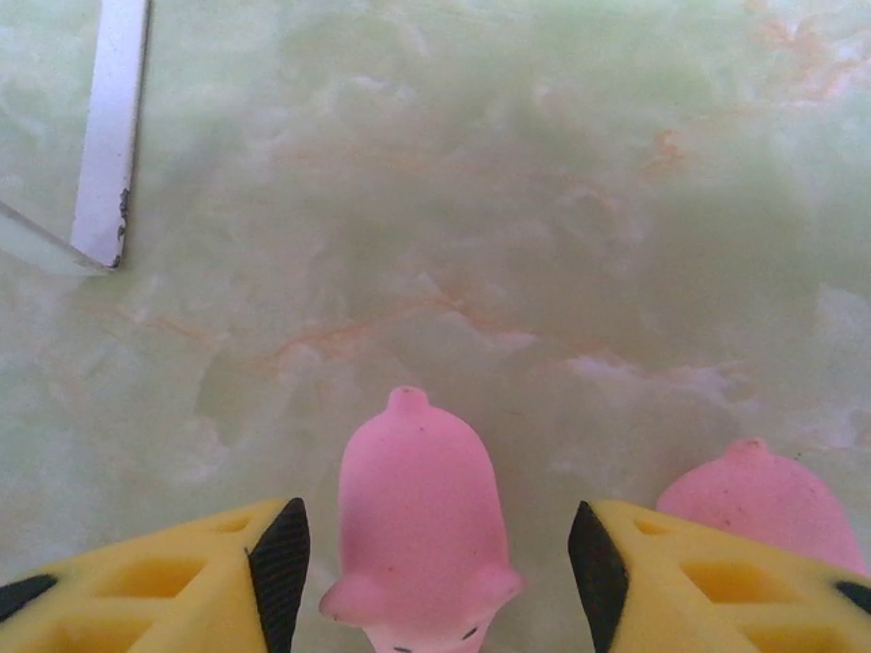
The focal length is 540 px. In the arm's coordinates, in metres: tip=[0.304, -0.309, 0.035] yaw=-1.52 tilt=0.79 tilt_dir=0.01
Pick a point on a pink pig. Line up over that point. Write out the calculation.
Pink pig: at (421, 504)
Going straight down, the gripper lands at: (441, 493)
Offset right in the picture ≈ -0.004 m
Offset up in the picture ≈ -0.001 m
Picture right, in the arm's axes = (cos(yaw), sin(yaw)) = (cos(-1.52), sin(-1.52)) = (0.051, -0.999)
Picture up, in the arm's axes = (-sin(yaw), cos(yaw)) = (0.999, 0.051)
Move = offset right × picture right + offset up × picture up = -0.004 × (0.051, -0.999) + (-0.001) × (0.999, 0.051) = (-0.001, 0.004) m
Goal = tip + move = (0.304, -0.309) + (-0.001, 0.004) = (0.303, -0.305) m
Distance to move = √((-0.001)² + 0.004²) = 0.004 m
Lined up before the move (within 0.02 m)? 0.004 < 0.02, so yes
